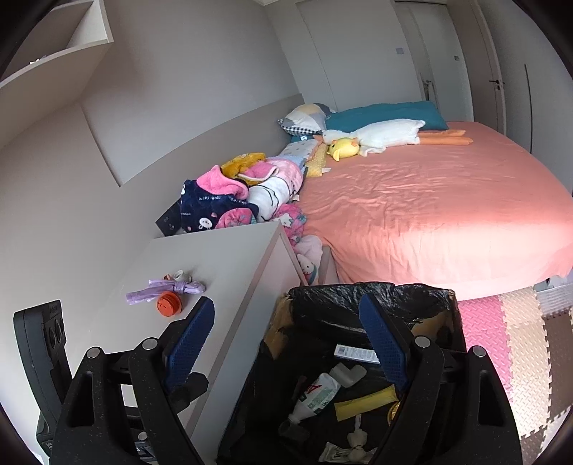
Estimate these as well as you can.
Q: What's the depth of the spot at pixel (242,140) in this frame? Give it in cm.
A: ~119.6 centimeters
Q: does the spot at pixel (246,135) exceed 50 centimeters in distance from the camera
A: Yes
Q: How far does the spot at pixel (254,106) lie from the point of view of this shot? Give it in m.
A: ~1.337 meters
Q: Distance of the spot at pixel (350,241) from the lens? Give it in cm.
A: ~79.8 centimeters
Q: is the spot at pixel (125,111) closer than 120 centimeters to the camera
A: Yes
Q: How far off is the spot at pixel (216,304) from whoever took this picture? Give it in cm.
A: ~32.8 centimeters
